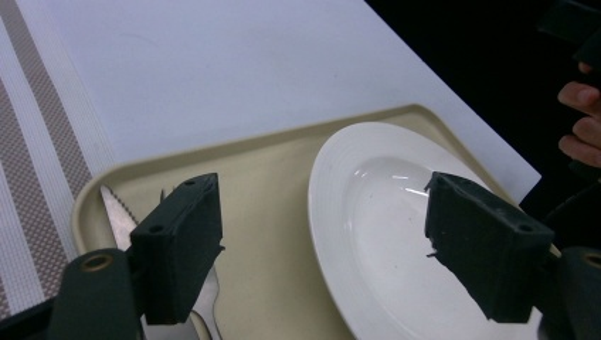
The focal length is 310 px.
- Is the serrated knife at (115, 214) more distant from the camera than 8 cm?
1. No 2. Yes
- 2. Yes
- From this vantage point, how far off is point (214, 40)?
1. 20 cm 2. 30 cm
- 2. 30 cm
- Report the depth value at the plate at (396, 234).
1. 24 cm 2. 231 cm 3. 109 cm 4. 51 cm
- 1. 24 cm
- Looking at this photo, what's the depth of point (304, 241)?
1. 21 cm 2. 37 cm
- 1. 21 cm
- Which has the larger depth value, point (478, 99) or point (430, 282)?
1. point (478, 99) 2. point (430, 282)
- 1. point (478, 99)
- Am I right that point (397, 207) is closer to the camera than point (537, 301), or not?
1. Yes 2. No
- 2. No
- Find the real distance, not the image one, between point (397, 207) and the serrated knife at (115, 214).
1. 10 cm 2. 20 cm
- 2. 20 cm
